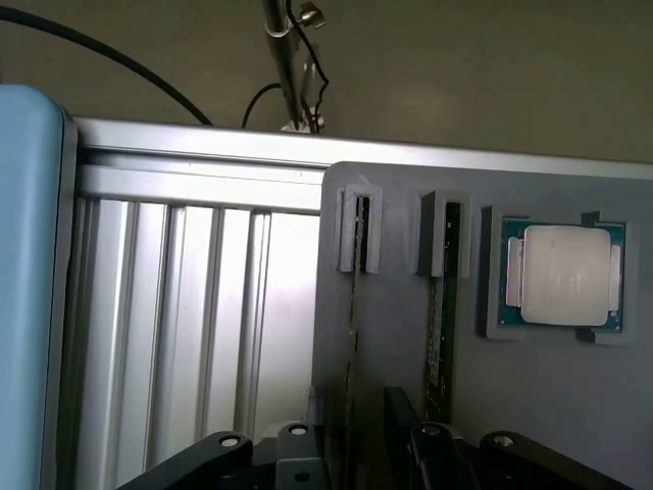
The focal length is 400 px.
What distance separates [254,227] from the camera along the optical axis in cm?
19.0

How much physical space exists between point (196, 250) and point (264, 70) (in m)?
0.995

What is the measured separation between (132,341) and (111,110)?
3.479 ft

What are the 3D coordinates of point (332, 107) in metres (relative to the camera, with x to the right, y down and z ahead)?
(0.017, -0.374, 1.056)

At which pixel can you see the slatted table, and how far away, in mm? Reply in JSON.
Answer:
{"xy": [183, 338], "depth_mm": 187}

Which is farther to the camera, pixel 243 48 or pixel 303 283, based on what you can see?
pixel 243 48

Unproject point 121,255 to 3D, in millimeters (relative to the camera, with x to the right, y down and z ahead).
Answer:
(-95, 3, 187)

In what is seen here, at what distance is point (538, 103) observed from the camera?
3.518 ft

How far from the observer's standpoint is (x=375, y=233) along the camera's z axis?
0.159 metres

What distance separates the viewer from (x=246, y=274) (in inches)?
7.47

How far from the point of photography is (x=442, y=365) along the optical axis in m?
0.165

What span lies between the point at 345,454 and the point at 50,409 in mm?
121

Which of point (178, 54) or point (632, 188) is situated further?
point (178, 54)

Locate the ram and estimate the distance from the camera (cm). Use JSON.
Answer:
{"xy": [354, 305], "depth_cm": 17.4}

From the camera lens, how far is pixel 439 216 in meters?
0.159

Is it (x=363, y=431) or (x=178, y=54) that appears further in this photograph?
(x=178, y=54)

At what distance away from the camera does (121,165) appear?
0.624 ft

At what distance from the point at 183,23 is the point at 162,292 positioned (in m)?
1.123

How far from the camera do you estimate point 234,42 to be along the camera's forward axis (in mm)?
1065
